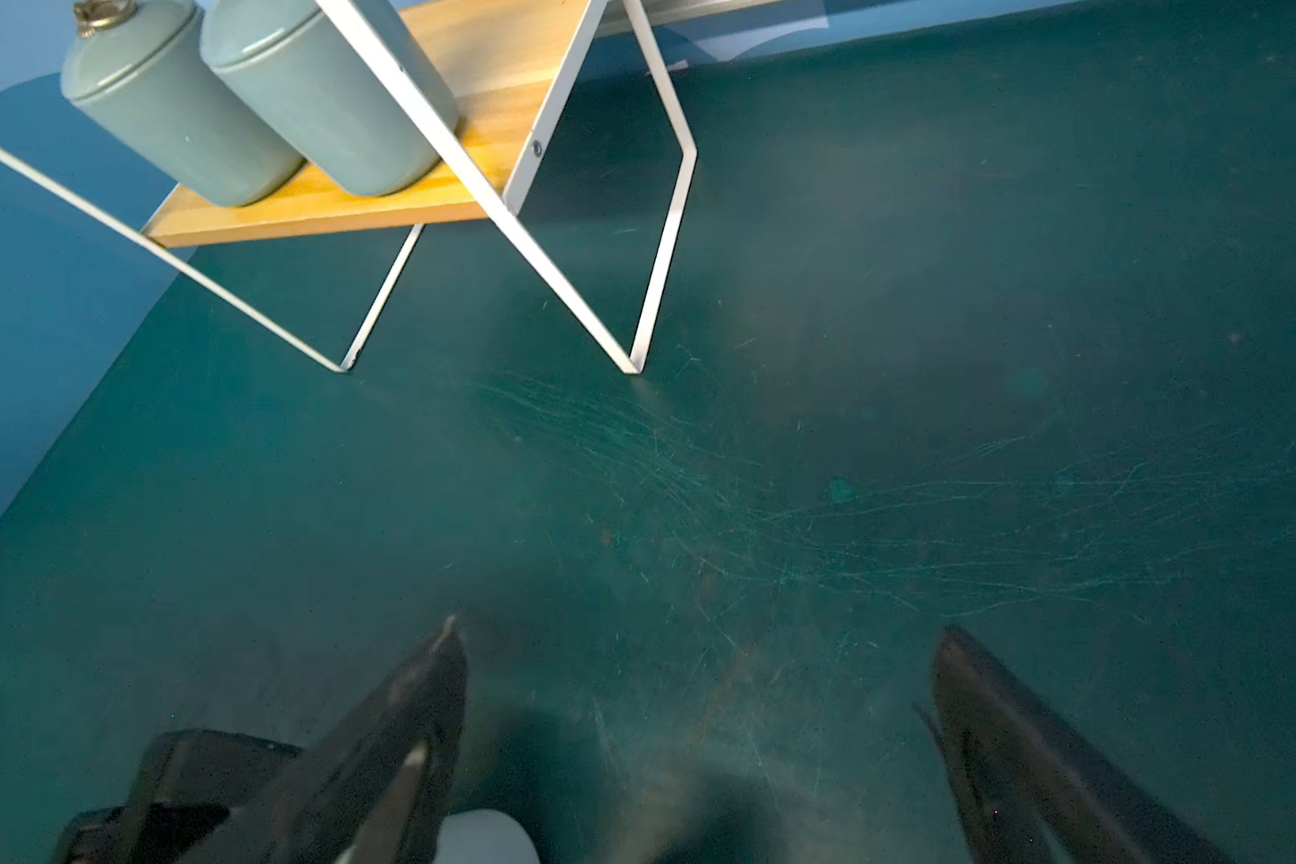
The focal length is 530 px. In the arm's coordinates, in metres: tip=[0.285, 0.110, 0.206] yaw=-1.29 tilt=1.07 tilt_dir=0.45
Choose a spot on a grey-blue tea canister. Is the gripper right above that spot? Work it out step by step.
Grey-blue tea canister: pixel (137, 81)
Spot straight below the gripper: (809, 718)
Error right in the image: about -0.277 m
Error up in the image: about 0.242 m
Image right, in the arm's axes = (cos(yaw), sin(yaw)) = (cos(-1.29), sin(-1.29)) = (0.277, -0.961)
Image up, in the arm's axes = (-sin(yaw), cos(yaw)) = (0.961, 0.277)
Move = error right * image right + error up * image up = -0.277 * (0.277, -0.961) + 0.242 * (0.961, 0.277) = (0.156, 0.333) m
New position = tip + move = (0.285, 0.110) + (0.156, 0.333) = (0.441, 0.443) m
Length of the move = sqrt(0.156^2 + 0.333^2) = 0.368 m
Lined up (within 0.02 m)? 0.368 >= 0.02, so no
